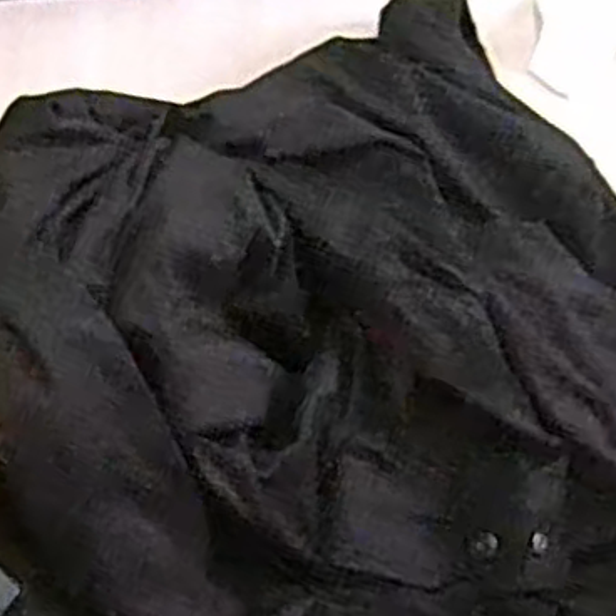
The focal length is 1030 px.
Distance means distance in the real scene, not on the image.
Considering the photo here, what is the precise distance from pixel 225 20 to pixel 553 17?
202 mm

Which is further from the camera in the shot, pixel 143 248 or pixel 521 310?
pixel 521 310

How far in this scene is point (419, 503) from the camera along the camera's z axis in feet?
1.749

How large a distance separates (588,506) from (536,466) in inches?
1.24

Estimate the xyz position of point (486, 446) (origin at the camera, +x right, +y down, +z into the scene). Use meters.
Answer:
(0.087, 0.069, 0.541)

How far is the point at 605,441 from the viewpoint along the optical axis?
551 millimetres

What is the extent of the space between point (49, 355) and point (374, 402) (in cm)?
18.8

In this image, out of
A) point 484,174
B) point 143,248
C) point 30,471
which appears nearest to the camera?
point 30,471

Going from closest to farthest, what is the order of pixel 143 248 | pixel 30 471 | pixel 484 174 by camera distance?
pixel 30 471 < pixel 143 248 < pixel 484 174

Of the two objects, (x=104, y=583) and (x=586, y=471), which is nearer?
(x=104, y=583)

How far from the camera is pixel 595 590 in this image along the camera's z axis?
0.540 metres

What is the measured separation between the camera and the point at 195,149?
0.472 m

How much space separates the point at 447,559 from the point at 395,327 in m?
0.119

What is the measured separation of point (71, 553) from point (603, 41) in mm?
467

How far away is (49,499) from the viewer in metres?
0.400

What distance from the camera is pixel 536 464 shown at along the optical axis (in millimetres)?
543

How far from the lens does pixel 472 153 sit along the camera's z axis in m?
0.592

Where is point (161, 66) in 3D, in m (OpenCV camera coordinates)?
(-0.095, -0.156, 0.657)

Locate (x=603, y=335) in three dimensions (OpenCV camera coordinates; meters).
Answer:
(0.151, 0.014, 0.572)

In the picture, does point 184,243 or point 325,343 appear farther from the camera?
point 325,343

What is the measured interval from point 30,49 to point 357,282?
28.1 cm

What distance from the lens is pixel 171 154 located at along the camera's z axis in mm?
463

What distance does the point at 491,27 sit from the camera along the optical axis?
0.658 meters
